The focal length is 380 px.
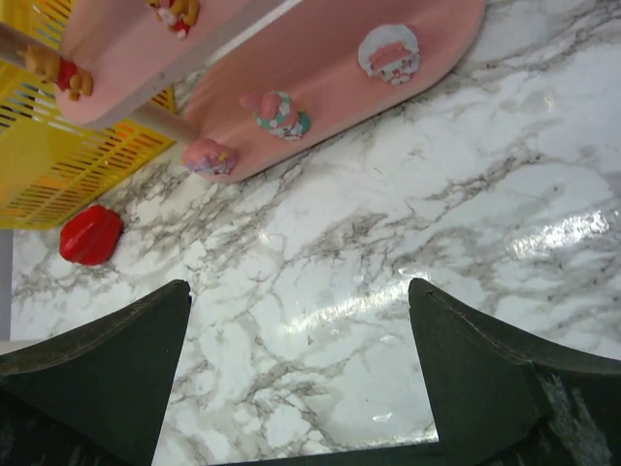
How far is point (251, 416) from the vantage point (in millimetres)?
425

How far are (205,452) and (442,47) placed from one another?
1.674 feet

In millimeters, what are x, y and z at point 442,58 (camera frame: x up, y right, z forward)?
(161, 119, 346)

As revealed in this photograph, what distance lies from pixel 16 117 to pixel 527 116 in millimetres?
532

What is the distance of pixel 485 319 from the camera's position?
0.096 metres

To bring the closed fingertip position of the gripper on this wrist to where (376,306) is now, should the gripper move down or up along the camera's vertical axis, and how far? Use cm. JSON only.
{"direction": "down", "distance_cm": 5.0}

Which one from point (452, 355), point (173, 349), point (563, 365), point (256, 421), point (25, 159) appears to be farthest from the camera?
point (25, 159)

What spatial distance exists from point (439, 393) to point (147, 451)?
8.7cm

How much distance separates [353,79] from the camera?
1.294 ft

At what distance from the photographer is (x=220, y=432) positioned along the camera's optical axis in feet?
1.457

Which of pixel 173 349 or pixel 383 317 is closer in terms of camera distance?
pixel 173 349

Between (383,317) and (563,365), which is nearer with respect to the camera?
(563,365)

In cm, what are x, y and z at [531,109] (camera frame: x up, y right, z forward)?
(10.9, 18.9, 32.7)

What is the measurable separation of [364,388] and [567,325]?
7.13 inches

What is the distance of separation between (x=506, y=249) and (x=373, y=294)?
126 millimetres

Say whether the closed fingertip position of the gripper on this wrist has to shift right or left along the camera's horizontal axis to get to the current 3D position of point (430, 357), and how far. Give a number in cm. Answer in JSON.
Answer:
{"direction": "right", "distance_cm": 4.3}

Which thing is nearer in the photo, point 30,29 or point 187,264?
point 30,29

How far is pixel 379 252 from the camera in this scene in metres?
0.378

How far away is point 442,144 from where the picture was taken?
0.362 meters

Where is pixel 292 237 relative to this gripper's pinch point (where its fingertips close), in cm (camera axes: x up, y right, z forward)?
(1.7, -1.7, 28.7)

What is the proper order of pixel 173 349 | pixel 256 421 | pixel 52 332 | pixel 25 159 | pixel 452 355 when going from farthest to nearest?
pixel 52 332, pixel 25 159, pixel 256 421, pixel 173 349, pixel 452 355

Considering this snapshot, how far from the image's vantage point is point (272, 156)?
0.434 meters

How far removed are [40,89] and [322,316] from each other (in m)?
0.385

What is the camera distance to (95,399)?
0.276 feet

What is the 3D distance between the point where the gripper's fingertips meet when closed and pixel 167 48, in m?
0.236

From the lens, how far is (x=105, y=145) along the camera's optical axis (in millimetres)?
526

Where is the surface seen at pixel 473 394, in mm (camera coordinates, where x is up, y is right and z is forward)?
(-37, 37, 88)
